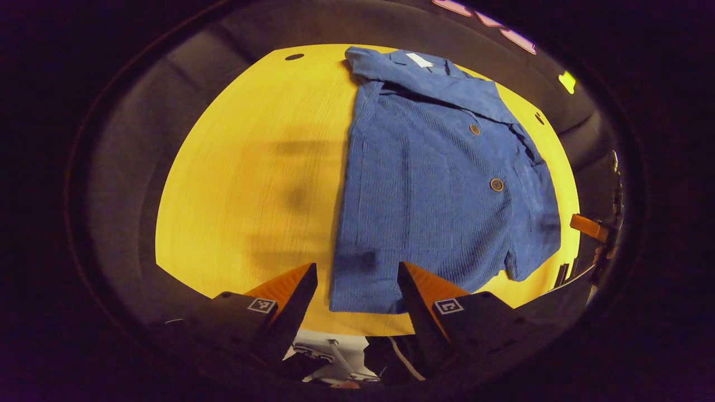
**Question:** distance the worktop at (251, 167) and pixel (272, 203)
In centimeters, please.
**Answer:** 8

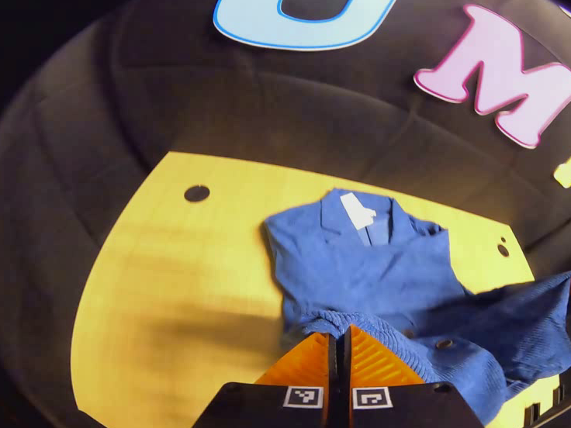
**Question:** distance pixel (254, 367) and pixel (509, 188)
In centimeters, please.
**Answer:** 79

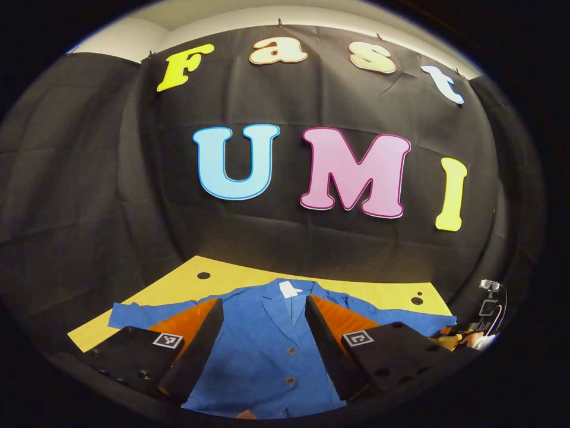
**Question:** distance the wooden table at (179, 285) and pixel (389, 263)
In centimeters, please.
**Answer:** 81

